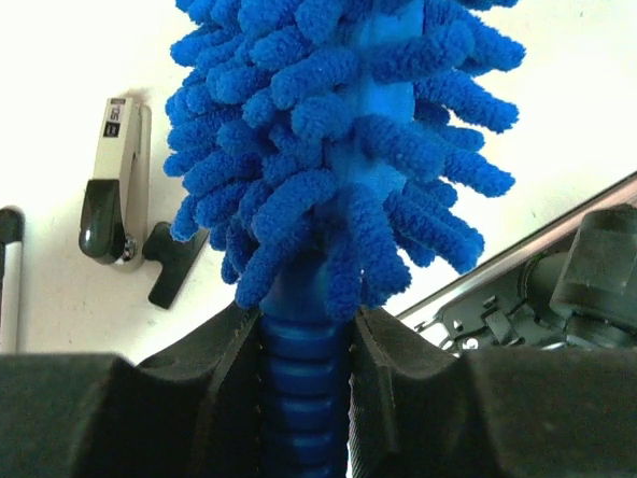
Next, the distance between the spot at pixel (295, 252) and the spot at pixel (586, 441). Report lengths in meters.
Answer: 0.071 meters
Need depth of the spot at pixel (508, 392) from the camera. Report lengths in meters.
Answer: 0.034 meters
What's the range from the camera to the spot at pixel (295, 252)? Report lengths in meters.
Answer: 0.096 meters
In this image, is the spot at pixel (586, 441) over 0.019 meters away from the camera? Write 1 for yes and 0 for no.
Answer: 1
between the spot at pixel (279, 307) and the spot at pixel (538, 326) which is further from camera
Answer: the spot at pixel (538, 326)
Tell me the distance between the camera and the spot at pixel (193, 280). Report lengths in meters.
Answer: 0.375 meters
